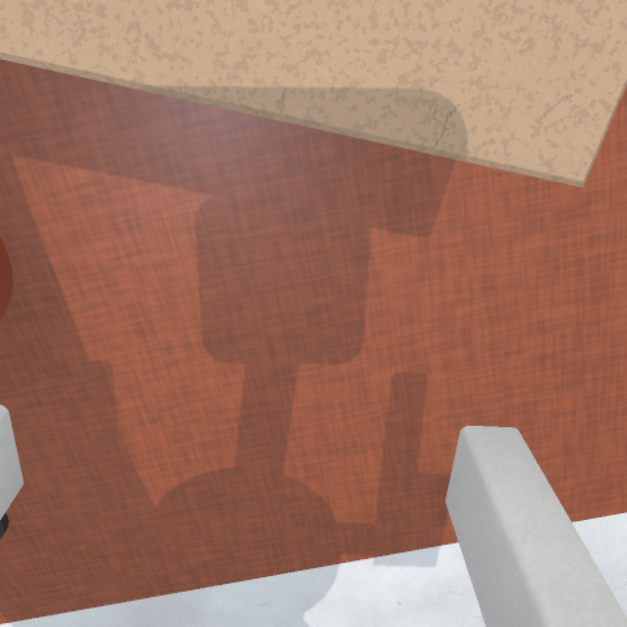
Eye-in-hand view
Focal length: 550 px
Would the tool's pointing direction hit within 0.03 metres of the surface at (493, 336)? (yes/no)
no
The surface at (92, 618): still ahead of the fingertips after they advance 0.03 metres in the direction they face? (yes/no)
yes
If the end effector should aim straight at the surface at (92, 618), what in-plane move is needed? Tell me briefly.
Roughly 0.065 metres to the left and 0.125 metres down.
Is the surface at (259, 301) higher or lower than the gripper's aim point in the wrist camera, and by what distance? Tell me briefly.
Looks like 0.004 metres up.
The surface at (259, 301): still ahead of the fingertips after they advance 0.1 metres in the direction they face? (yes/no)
no
